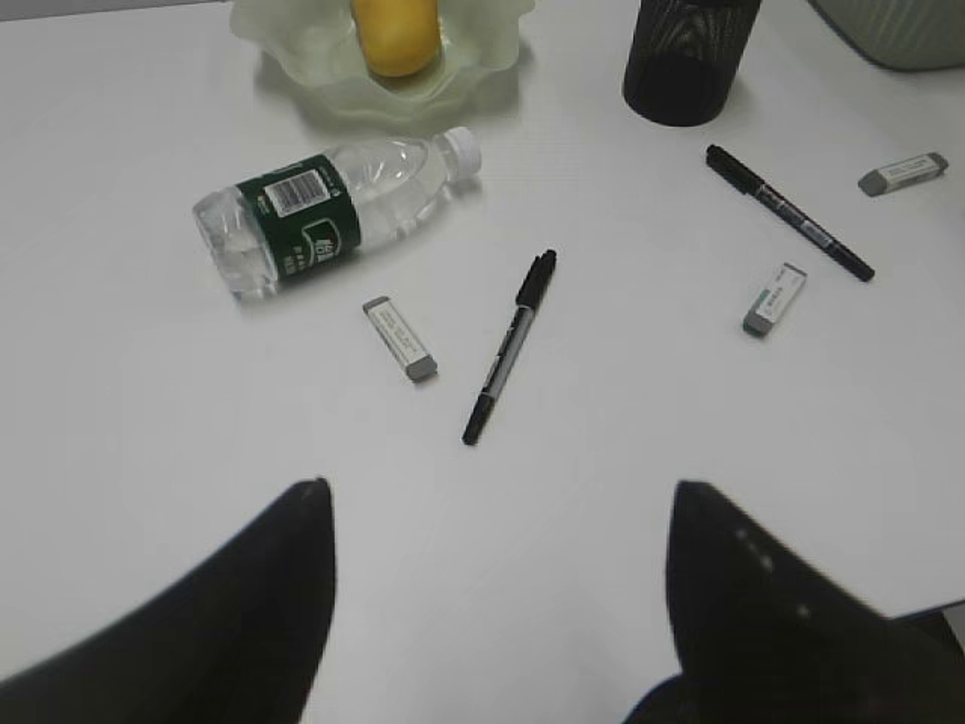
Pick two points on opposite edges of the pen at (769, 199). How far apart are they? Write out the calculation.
Actual size ≈ 13.5 cm
Opposite edges: (707, 151), (871, 277)
Size in the image = √((871 - 707)² + (277 - 151)²) = 207 px
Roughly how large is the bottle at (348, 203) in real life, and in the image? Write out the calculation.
Actual size ≈ 17.3 cm
Opposite edges: (213, 254), (480, 154)
Size in the image = √((480 - 213)² + (254 - 154)²) = 285 px
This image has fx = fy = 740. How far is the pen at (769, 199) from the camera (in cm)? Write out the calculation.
Distance from the camera = focal length × actual size / size in the image = 740 × 13.5 / 207 = 48.3 cm
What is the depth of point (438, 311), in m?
0.439
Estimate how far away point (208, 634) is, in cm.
7.6
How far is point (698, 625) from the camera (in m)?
0.104
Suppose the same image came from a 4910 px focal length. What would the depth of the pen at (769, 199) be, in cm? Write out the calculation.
Distance from the camera = focal length × actual size / size in the image = 4910 × 13.5 / 207 = 320.2 cm
